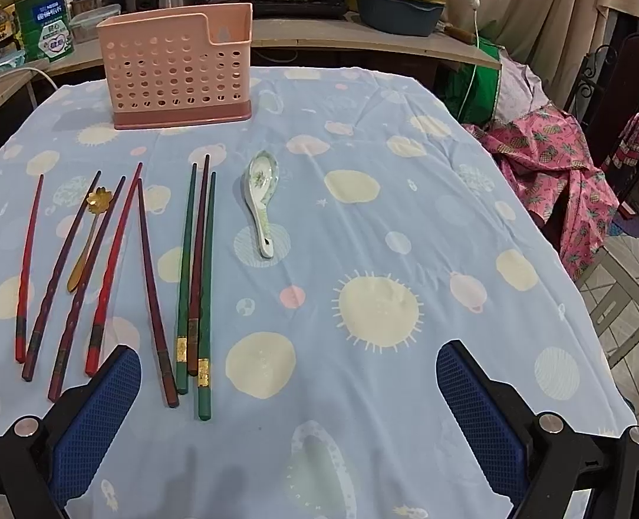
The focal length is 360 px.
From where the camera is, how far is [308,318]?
0.254 metres

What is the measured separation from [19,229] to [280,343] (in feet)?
0.945

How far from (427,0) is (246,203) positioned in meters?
0.718

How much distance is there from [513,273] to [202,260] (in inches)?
10.63

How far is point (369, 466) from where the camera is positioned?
19.1 cm

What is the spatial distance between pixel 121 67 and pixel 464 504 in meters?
0.527

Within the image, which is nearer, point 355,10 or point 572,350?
point 572,350

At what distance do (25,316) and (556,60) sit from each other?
1.511 meters

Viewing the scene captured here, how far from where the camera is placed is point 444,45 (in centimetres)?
74.4

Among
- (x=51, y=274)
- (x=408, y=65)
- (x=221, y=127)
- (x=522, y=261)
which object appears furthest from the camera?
(x=408, y=65)

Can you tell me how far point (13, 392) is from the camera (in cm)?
18.0

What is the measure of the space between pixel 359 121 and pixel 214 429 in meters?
0.402

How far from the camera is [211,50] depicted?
354mm

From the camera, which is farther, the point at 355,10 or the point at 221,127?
the point at 355,10

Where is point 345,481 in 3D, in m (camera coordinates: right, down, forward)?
(0.017, 0.129, 0.184)

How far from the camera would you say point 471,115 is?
90.7 cm

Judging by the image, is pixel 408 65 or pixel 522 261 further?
pixel 408 65

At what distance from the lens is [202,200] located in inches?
12.53

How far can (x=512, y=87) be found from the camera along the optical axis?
842 millimetres

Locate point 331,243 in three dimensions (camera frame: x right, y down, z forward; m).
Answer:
(0.010, -0.013, 0.301)

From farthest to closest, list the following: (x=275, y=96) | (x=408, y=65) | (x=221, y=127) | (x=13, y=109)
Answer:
(x=408, y=65) > (x=13, y=109) > (x=275, y=96) > (x=221, y=127)

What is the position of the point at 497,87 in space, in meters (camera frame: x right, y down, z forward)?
(0.501, -0.464, 0.840)

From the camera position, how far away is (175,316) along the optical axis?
243 millimetres
